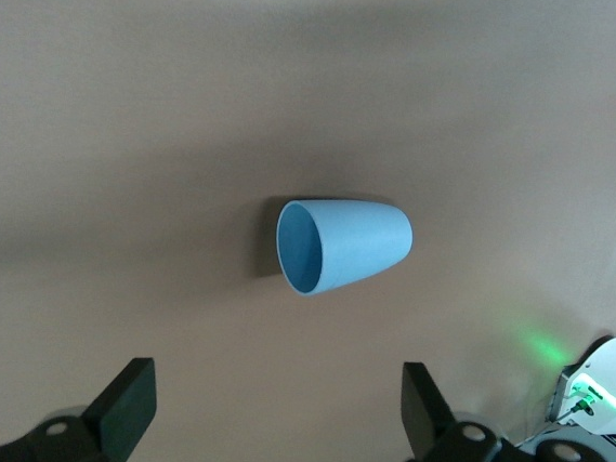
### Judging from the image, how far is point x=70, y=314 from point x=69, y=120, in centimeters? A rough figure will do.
~15 cm

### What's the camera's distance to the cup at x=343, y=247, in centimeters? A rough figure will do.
~32 cm

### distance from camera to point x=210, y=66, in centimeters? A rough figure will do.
~29 cm

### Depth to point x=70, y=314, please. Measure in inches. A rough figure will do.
~13 in

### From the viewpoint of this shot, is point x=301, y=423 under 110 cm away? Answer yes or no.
yes

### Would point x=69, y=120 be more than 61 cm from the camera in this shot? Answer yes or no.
no

